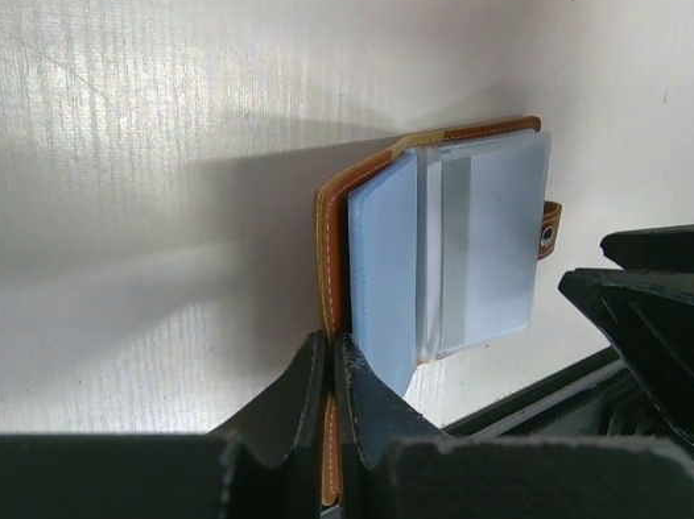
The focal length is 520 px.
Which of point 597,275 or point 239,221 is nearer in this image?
point 239,221

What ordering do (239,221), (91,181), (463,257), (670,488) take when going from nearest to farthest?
(670,488)
(91,181)
(239,221)
(463,257)

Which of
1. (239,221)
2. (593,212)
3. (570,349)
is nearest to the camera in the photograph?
(239,221)

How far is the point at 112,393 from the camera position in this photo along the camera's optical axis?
15.1cm

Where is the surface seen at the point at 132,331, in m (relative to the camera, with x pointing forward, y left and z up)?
(0.149, 0.063, -0.021)

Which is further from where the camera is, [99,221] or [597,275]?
[597,275]

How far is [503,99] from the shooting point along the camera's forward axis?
217 mm

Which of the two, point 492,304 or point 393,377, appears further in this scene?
point 492,304

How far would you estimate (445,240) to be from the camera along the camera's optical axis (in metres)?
0.201

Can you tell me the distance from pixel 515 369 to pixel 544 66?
0.157 m

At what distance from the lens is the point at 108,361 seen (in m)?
0.147

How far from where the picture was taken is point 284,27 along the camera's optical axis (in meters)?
0.151

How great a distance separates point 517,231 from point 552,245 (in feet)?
0.117

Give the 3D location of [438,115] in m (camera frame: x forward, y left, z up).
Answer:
(0.197, -0.034, 0.053)

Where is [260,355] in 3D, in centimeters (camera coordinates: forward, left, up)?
(18.0, 3.1, -3.4)

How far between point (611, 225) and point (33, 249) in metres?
0.293

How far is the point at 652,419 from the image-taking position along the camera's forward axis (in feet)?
1.361

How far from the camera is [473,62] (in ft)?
0.656

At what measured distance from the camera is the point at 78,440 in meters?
0.033

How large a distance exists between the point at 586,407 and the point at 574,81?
0.734ft

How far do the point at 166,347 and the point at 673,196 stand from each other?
33.6 centimetres

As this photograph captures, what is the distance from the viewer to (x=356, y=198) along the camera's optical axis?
13.9 cm

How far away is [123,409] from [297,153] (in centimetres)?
9.5
